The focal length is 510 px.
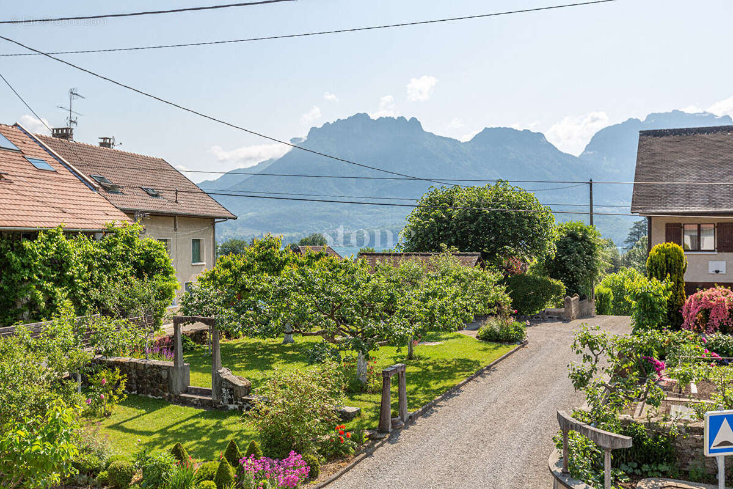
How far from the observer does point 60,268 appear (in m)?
18.1

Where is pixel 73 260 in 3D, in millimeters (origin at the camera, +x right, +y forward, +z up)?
(-10554, 18219, -561)

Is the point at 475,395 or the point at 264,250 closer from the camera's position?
the point at 475,395

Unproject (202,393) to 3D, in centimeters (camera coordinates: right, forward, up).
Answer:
(-499, 1538, -452)

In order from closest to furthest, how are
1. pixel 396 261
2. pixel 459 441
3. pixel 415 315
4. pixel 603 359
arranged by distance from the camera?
pixel 459 441
pixel 415 315
pixel 603 359
pixel 396 261

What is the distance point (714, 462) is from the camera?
9.26m

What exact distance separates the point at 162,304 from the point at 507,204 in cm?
2673

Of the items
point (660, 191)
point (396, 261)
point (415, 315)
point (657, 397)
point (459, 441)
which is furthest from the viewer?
point (396, 261)

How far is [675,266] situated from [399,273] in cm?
1053

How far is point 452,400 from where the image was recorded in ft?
50.4

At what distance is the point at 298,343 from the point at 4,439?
1833cm

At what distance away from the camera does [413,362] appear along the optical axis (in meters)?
20.4

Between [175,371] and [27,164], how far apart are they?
13.2 m

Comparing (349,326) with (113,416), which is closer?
(113,416)

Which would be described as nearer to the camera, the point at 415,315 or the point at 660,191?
the point at 415,315

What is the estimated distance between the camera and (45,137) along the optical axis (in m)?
27.7

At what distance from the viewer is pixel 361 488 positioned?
9852 millimetres

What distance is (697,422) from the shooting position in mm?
9812

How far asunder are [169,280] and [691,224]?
23.7m

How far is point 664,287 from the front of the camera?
55.4 feet

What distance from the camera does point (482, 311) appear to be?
20016 mm

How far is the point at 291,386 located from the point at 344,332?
461cm

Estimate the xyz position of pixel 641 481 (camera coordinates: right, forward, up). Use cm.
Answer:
(500, 920, -432)
